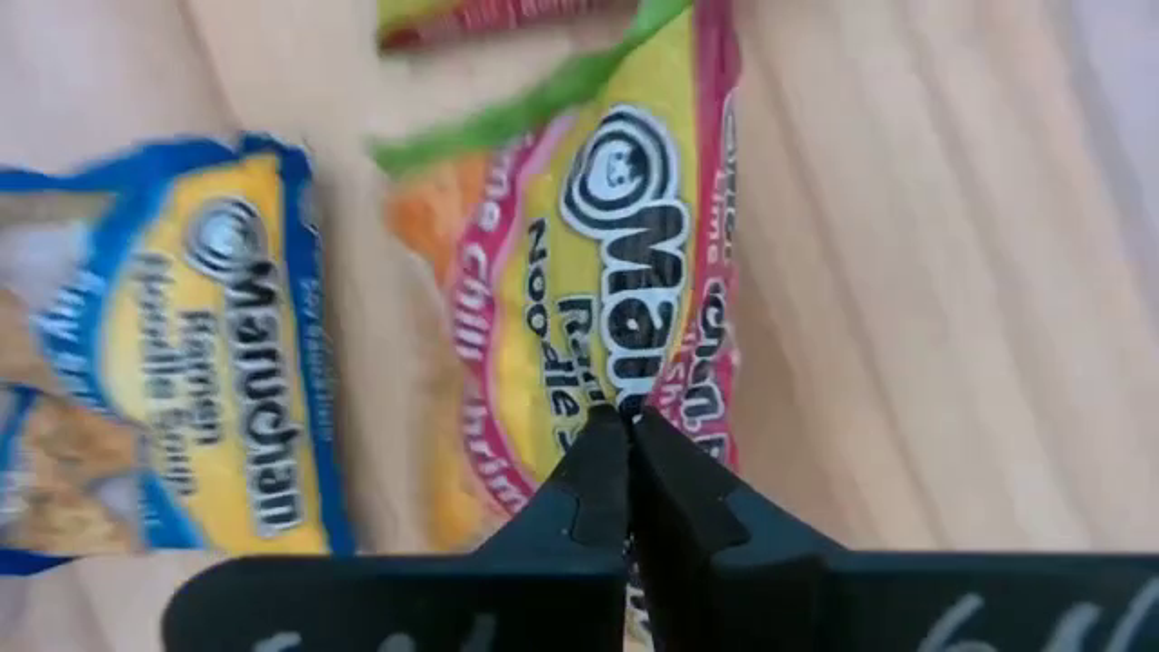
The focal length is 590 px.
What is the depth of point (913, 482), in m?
0.168
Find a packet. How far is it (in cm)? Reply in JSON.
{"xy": [167, 417], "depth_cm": 15.6}
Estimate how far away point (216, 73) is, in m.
0.192
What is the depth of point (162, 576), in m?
0.213
